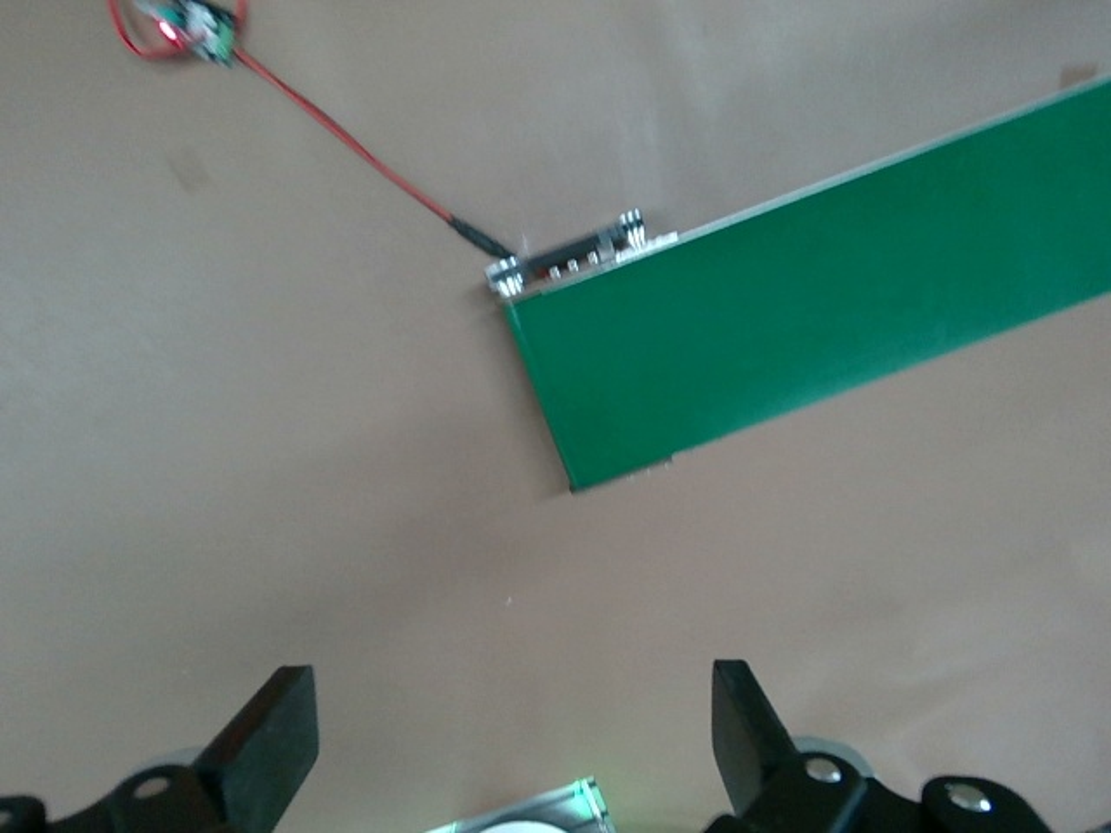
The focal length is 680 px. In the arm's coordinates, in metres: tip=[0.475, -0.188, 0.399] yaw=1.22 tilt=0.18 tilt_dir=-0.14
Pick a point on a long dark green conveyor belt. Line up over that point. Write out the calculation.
Long dark green conveyor belt: at (808, 295)
Going straight down, the gripper lands at: (528, 388)
Error right in the image ≈ 0.202 m
Error up in the image ≈ 0.064 m
Image right, in the arm's axes = (cos(yaw), sin(yaw)) = (cos(1.22), sin(1.22)) = (0.344, 0.939)
Image up, in the arm's axes = (-sin(yaw), cos(yaw)) = (-0.939, 0.344)
Move = error right · image right + error up · image up = 0.202 · (0.344, 0.939) + 0.064 · (-0.939, 0.344) = (0.009, 0.212) m
Goal = tip + move = (0.475, -0.188) + (0.009, 0.212) = (0.484, 0.024) m
Distance to move = √(0.009² + 0.212²) = 0.212 m
Lined up to begin with (within 0.02 m)? 0.212 ≥ 0.02, so no
